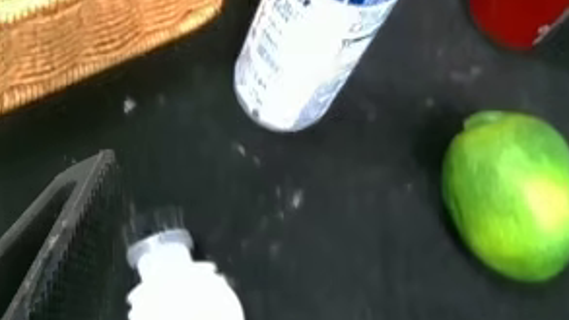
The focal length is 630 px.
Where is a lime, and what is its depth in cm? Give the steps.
Position in the image: (515, 198)
Edges: (515, 113), (515, 278)
Span in pixels = 278 - 113 = 165 px
Physical span ≈ 7.7 cm
Distance = focal length · physical span / span in pixels = 630 · 7.7 / 165 = 29.4 cm
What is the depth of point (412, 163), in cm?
33.0
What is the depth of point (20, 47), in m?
0.245
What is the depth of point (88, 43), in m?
0.272
